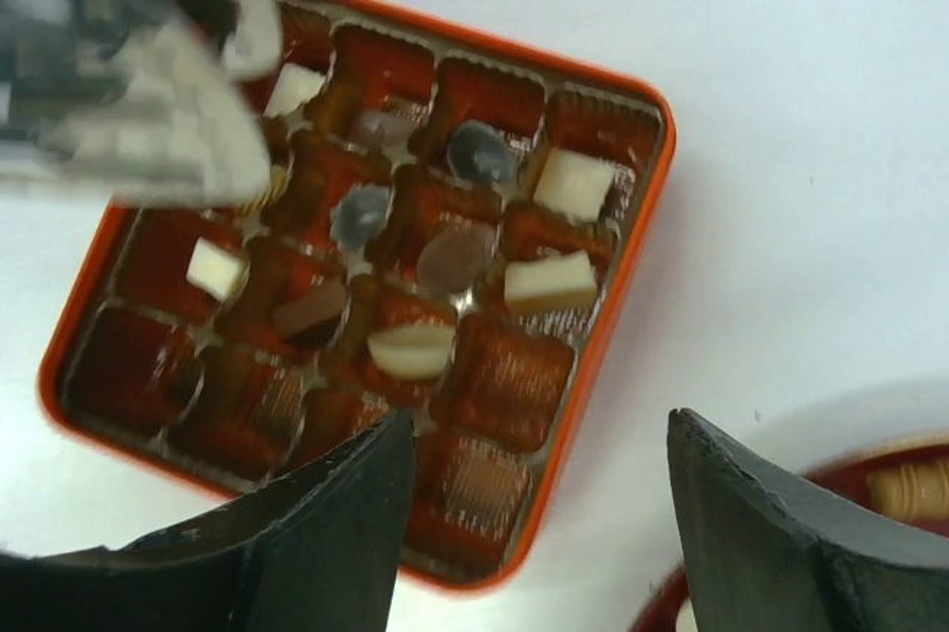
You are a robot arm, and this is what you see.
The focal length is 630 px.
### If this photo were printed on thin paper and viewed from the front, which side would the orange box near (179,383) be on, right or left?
left

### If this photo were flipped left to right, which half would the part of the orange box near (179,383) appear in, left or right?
right

